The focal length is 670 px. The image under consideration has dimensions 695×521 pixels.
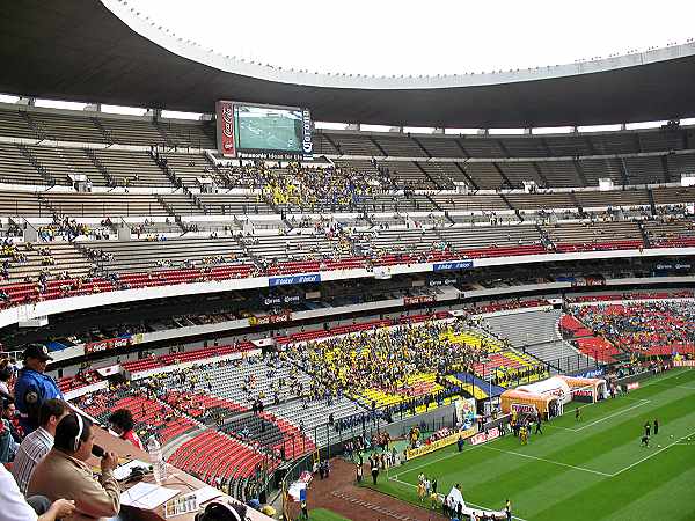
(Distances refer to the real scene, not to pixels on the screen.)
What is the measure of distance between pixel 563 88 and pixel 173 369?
1460 inches

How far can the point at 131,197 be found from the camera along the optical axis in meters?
41.7

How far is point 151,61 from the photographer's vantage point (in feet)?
126

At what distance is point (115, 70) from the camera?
127 ft

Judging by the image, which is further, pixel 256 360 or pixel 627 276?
pixel 627 276

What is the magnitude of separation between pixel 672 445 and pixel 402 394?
1343 cm

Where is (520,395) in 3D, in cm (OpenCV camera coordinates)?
(913, 712, 3519)

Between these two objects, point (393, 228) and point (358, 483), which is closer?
point (358, 483)

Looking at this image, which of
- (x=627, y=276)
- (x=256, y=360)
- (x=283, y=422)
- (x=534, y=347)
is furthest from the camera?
(x=627, y=276)

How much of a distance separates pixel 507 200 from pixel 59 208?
39.2m

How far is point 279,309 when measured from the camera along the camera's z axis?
142 feet

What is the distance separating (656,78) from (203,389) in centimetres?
4026

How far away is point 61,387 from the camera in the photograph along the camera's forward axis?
94.8 ft

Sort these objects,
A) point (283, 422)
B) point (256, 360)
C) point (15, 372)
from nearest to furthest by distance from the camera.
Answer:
1. point (15, 372)
2. point (283, 422)
3. point (256, 360)

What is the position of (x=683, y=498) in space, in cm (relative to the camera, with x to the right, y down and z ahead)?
(1206, 853, 2392)

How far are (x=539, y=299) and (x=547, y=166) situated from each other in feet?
55.2

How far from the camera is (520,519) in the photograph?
2291cm

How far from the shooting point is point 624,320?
5262 cm

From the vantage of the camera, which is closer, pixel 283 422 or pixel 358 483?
pixel 358 483

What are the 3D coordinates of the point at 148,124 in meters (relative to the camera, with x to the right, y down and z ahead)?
(-14.54, -9.96, 48.84)

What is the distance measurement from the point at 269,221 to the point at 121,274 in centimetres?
1340

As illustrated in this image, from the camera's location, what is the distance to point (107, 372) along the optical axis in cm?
3238

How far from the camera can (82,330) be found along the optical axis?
110ft
